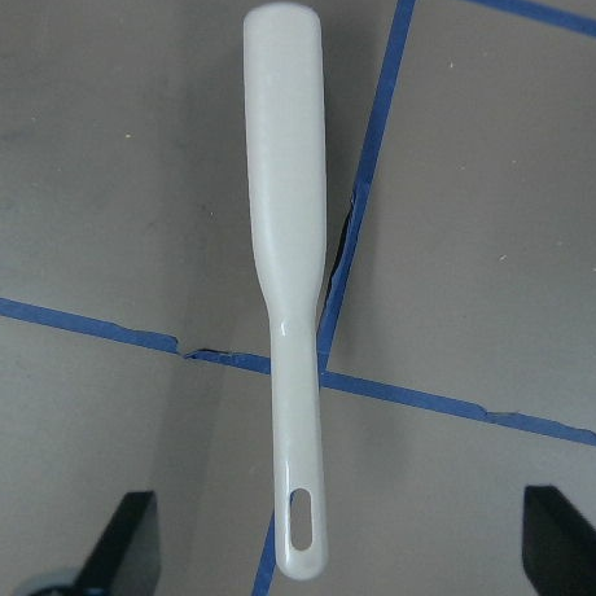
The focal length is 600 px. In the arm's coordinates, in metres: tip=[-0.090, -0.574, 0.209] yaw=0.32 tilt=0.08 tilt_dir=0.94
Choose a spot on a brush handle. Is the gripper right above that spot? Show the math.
Brush handle: at (283, 39)
Going straight down, the gripper lands at: (302, 393)
Gap right in the image ≈ -0.007 m
Gap up in the image ≈ 0.171 m
Image right, in the arm's axes = (cos(yaw), sin(yaw)) = (cos(0.32), sin(0.32)) = (0.949, 0.315)
Image up, in the arm's axes = (-sin(yaw), cos(yaw)) = (-0.315, 0.949)
Move = gap right * image right + gap up * image up = -0.007 * (0.949, 0.315) + 0.171 * (-0.315, 0.949) = (-0.061, 0.160) m
Goal = tip + move = (-0.090, -0.574) + (-0.061, 0.160) = (-0.151, -0.414) m
Length of the move = sqrt((-0.061)^2 + 0.160^2) = 0.171 m
Lined up (within 0.02 m)? 0.171 >= 0.02, so no
